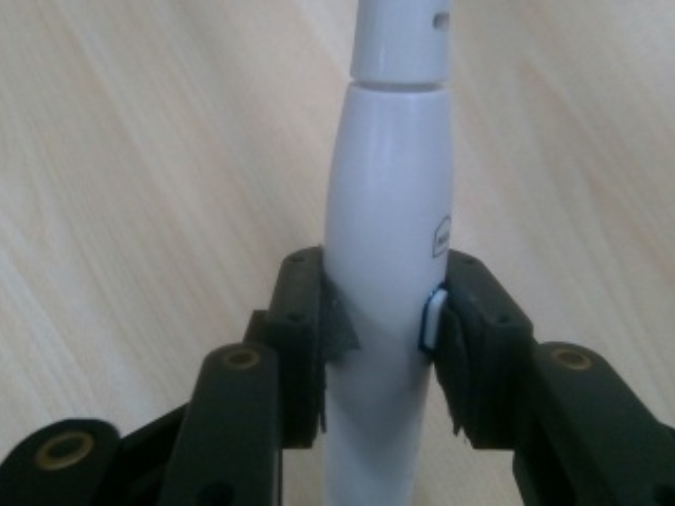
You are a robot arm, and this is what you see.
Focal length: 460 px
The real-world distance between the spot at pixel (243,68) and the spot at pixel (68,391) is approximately 5.4 inches.
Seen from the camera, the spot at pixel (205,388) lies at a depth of 2.5 inches.
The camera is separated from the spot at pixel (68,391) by 6.6 inches.
